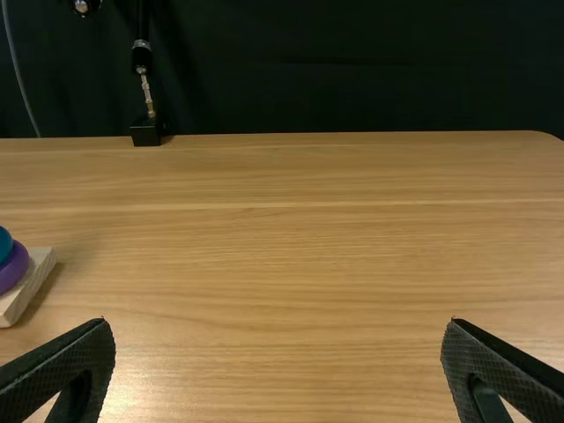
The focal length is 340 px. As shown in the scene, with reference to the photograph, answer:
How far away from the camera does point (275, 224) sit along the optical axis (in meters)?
0.39

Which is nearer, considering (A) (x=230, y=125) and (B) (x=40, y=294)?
(B) (x=40, y=294)

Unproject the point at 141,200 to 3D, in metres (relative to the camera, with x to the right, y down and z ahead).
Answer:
(-0.172, -0.016, 0.435)

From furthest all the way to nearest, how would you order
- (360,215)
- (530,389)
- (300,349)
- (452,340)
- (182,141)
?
1. (182,141)
2. (360,215)
3. (300,349)
4. (452,340)
5. (530,389)

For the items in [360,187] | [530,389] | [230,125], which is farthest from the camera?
[230,125]

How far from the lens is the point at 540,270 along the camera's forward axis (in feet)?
1.04

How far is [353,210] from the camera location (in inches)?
16.02

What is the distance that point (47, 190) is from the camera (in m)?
0.46

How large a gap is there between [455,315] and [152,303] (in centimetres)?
25.5

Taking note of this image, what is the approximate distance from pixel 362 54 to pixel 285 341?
0.55m

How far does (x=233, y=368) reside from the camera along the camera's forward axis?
24.5 cm

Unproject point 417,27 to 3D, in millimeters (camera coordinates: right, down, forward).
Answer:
(248, -326, 595)

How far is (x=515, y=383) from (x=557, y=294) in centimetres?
30.5

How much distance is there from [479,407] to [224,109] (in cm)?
67.5

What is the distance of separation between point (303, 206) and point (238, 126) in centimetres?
35.1

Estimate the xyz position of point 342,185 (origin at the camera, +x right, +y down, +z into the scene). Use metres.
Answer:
(0.087, -0.037, 0.455)

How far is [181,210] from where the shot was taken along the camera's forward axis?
1.359 ft

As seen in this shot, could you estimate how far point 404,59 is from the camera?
24.49 inches

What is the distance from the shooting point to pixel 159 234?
1.235 feet

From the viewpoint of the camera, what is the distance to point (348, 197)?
1.410ft

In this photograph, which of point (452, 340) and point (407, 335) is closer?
point (452, 340)

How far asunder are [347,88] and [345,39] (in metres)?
0.09

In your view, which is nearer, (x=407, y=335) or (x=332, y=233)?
(x=407, y=335)
